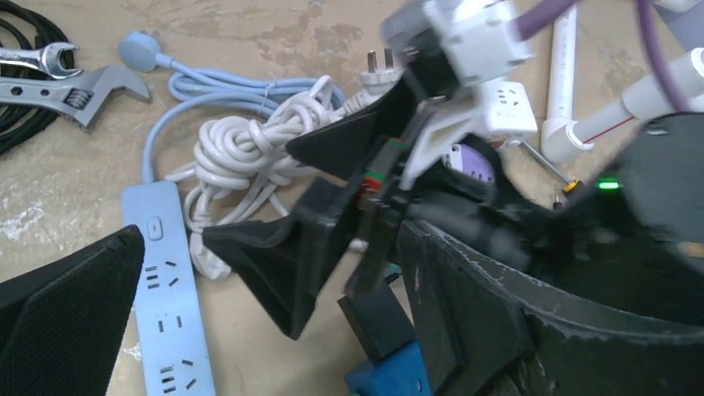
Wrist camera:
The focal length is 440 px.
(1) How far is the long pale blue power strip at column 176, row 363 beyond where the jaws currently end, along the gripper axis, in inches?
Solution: 0.5 inches
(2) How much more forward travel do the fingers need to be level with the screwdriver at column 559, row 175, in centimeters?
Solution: 21.5 centimeters
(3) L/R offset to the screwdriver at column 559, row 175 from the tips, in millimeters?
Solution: 288 millimeters to the right
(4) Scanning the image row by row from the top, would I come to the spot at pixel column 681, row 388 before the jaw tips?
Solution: no
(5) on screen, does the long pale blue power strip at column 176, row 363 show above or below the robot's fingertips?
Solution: below
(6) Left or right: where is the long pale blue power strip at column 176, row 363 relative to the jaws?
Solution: left
